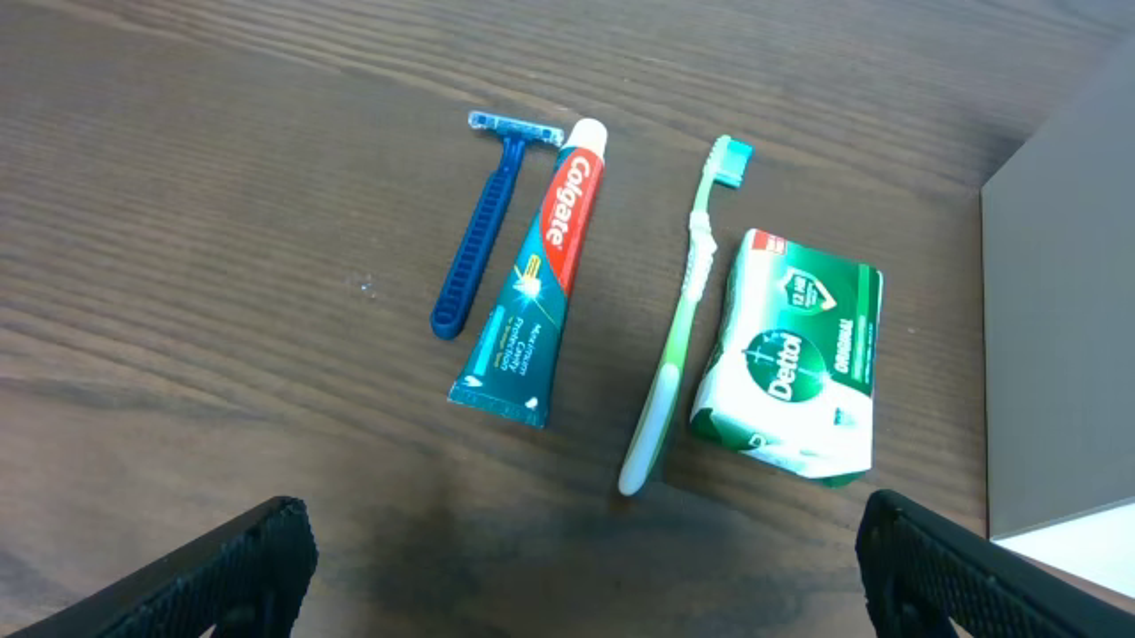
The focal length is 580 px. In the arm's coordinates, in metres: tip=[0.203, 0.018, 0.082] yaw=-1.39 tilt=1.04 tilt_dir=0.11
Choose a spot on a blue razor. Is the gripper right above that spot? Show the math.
Blue razor: at (479, 222)
Spot straight below the gripper: (533, 602)
Error right in the image ≈ -0.028 m
Error up in the image ≈ 0.144 m
Image right, in the arm's axes = (cos(yaw), sin(yaw)) = (cos(-1.39), sin(-1.39)) = (0.180, -0.984)
Image up, in the arm's axes = (-sin(yaw), cos(yaw)) = (0.984, 0.180)
Move = error right × image right + error up × image up = -0.028 × (0.180, -0.984) + 0.144 × (0.984, 0.180) = (0.137, 0.053) m
Target = tip + move = (0.203, 0.018) + (0.137, 0.053) = (0.340, 0.071) m
Length of the move = √(0.137² + 0.053²) = 0.147 m
Lined up (within 0.02 m)? 0.147 ≥ 0.02, so no
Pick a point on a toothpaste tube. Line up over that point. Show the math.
Toothpaste tube: at (538, 275)
Spot straight below the gripper: (533, 602)
Error right in the image ≈ -0.003 m
Error up in the image ≈ 0.110 m
Image right, in the arm's axes = (cos(yaw), sin(yaw)) = (cos(-1.39), sin(-1.39)) = (0.180, -0.984)
Image up, in the arm's axes = (-sin(yaw), cos(yaw)) = (0.984, 0.180)
Move = error right × image right + error up × image up = -0.003 × (0.180, -0.984) + 0.110 × (0.984, 0.180) = (0.108, 0.023) m
Target = tip + move = (0.203, 0.018) + (0.108, 0.023) = (0.311, 0.041) m
Length of the move = √(0.108² + 0.023²) = 0.110 m
Lined up to begin with (within 0.02 m)? 0.110 ≥ 0.02, so no
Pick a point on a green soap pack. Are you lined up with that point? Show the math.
Green soap pack: at (793, 355)
Spot straight below the gripper: (533, 602)
Error right in the image ≈ 0.084 m
Error up in the image ≈ 0.073 m
Image right, in the arm's axes = (cos(yaw), sin(yaw)) = (cos(-1.39), sin(-1.39)) = (0.180, -0.984)
Image up, in the arm's axes = (-sin(yaw), cos(yaw)) = (0.984, 0.180)
Move = error right × image right + error up × image up = 0.084 × (0.180, -0.984) + 0.073 × (0.984, 0.180) = (0.087, -0.070) m
Target = tip + move = (0.203, 0.018) + (0.087, -0.070) = (0.290, -0.052) m
Length of the move = √(0.087² + (-0.070)²) = 0.112 m
Lined up (within 0.02 m)? 0.112 ≥ 0.02, so no
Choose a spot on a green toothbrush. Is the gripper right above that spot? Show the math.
Green toothbrush: at (683, 319)
Spot straight below the gripper: (533, 602)
Error right in the image ≈ 0.055 m
Error up in the image ≈ 0.103 m
Image right, in the arm's axes = (cos(yaw), sin(yaw)) = (cos(-1.39), sin(-1.39)) = (0.180, -0.984)
Image up, in the arm's axes = (-sin(yaw), cos(yaw)) = (0.984, 0.180)
Move = error right × image right + error up × image up = 0.055 × (0.180, -0.984) + 0.103 × (0.984, 0.180) = (0.111, -0.036) m
Target = tip + move = (0.203, 0.018) + (0.111, -0.036) = (0.314, -0.018) m
Length of the move = √(0.111² + (-0.036)²) = 0.117 m
Lined up (within 0.02 m)? 0.117 ≥ 0.02, so no
